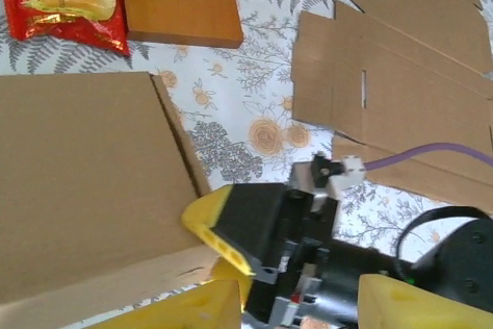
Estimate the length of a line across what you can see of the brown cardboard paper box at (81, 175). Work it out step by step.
Physical span ≈ 18.2 cm
Edges: (79, 74), (86, 316)
Span in the image = √((86 - 79)² + (316 - 74)²) = 242 px
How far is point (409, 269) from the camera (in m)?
0.245
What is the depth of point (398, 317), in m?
0.070
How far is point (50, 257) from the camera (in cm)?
22.0
